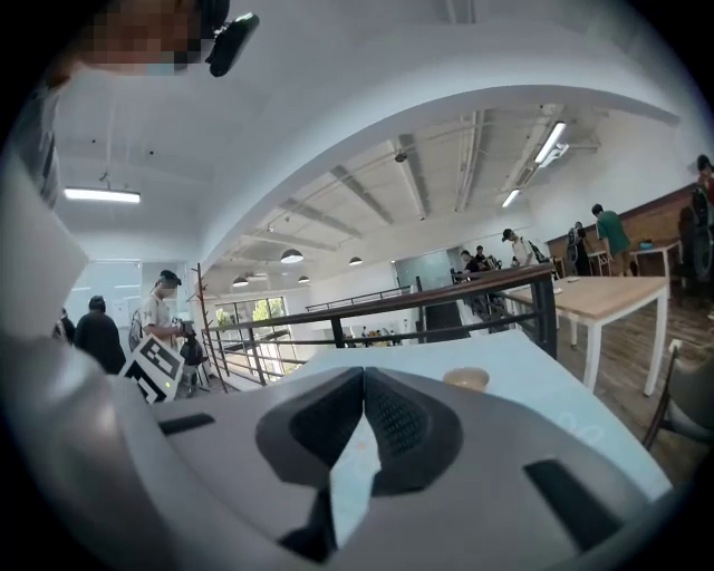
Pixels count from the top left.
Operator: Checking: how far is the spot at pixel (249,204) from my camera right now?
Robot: approx. 153cm
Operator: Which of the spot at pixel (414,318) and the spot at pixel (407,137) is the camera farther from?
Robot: the spot at pixel (414,318)
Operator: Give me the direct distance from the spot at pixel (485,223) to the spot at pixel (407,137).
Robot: approx. 406cm
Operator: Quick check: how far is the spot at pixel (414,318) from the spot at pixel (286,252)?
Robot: approx. 376cm
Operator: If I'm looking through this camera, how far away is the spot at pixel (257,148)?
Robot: approx. 158cm
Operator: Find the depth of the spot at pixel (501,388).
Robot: approx. 30cm
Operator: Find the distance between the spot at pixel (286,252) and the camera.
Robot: approx. 353cm
